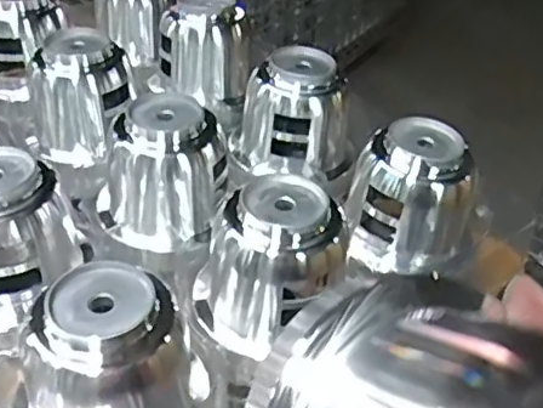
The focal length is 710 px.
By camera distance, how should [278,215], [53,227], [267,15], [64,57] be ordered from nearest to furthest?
1. [278,215]
2. [53,227]
3. [64,57]
4. [267,15]

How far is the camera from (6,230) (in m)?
0.367

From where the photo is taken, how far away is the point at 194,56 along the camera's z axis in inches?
21.63

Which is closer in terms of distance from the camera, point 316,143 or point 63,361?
point 63,361

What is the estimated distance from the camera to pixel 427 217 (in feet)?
1.361

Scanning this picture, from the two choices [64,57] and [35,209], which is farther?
[64,57]

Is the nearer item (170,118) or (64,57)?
(170,118)

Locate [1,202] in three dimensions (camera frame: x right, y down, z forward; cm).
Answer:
(-13.8, -0.1, 36.3)

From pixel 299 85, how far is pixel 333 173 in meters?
0.076

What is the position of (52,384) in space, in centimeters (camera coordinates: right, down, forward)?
(-8.9, 7.3, 28.8)

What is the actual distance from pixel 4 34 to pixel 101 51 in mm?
115

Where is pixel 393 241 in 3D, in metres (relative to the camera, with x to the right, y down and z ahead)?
(0.072, 0.022, 0.417)

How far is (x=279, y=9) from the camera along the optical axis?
6.775 ft

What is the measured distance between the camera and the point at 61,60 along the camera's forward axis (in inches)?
18.75

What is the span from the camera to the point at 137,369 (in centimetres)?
30.4

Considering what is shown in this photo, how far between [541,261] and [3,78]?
92.5 centimetres

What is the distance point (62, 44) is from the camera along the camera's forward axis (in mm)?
484

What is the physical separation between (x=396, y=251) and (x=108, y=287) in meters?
0.186

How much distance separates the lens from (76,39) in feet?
1.618

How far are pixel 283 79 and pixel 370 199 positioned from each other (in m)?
0.109

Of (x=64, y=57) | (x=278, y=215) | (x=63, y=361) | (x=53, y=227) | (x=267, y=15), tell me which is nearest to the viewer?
(x=63, y=361)

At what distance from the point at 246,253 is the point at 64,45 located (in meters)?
0.231

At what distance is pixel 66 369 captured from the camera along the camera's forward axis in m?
0.288
